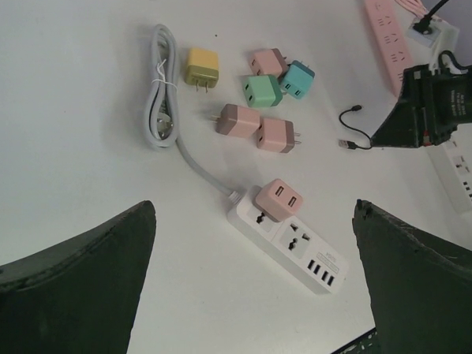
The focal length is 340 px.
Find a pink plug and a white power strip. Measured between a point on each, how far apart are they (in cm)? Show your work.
Pink plug: pixel (277, 200), depth ≈ 35.8 cm
White power strip: pixel (286, 240), depth ≈ 39.6 cm
Offset in the image plane ≈ 5.2 cm
Depth offset = 39.6 − 35.8 = 3.8 cm
Straight-line distance = √(offset in the image plane² + depth offset²) = √(5.2² + 3.8²) = 6.4 cm
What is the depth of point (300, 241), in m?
0.403
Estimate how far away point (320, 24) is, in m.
0.616
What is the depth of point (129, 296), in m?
0.117
